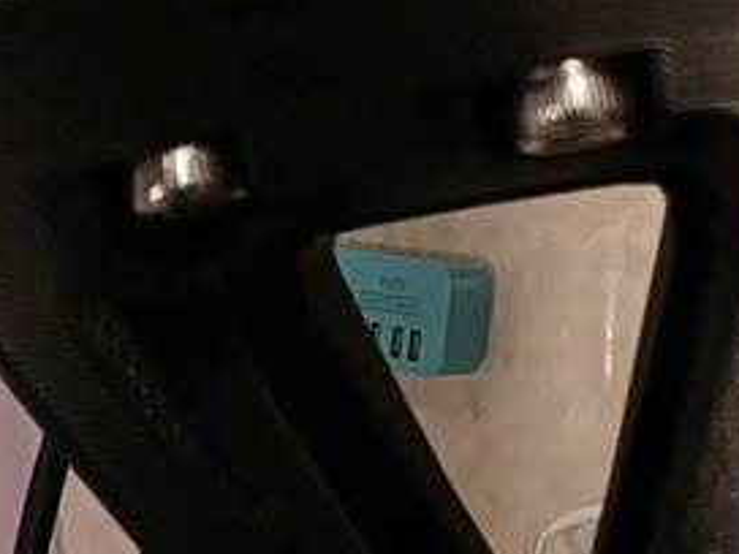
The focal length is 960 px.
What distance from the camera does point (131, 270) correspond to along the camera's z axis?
0.171ft

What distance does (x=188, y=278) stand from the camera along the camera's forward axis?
0.054 m

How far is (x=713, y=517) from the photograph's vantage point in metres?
0.052

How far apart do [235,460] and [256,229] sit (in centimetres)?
1.3

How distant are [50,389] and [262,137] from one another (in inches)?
0.76

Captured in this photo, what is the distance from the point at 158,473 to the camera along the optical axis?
5.5cm

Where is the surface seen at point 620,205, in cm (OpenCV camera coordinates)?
(10.0, -3.0, 37.9)

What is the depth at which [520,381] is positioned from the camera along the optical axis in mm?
405

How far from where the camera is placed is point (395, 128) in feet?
0.155

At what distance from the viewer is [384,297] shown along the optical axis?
414 mm

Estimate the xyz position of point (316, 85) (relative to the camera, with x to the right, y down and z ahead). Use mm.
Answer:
(-3, -9, 47)

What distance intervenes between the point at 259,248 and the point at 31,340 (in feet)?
0.046

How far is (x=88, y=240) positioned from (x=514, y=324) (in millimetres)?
367

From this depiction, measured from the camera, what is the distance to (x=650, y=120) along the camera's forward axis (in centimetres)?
4.6

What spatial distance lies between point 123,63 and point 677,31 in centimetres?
2.7

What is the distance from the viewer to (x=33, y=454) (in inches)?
25.75

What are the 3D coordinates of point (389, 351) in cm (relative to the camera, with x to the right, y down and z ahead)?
(0.9, 3.2, 41.0)
